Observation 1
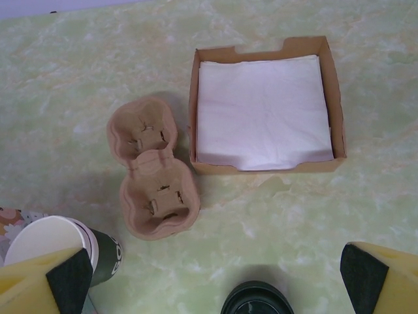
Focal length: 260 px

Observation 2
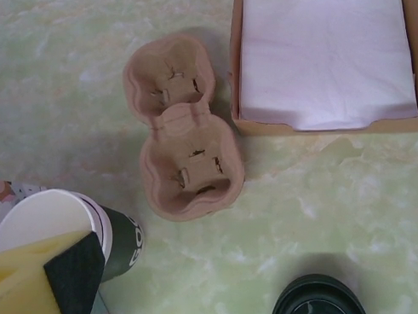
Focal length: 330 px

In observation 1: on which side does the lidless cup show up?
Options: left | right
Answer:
left
